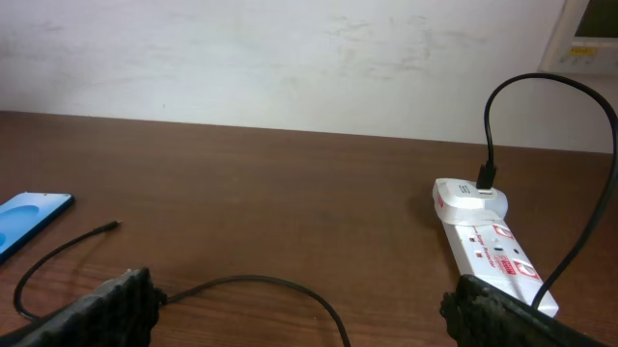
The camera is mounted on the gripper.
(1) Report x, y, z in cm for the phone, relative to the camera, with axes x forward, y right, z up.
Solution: (37.8, -33.2, -4.4)
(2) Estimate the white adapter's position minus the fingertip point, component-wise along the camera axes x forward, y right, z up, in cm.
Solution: (24.0, 17.7, -0.4)
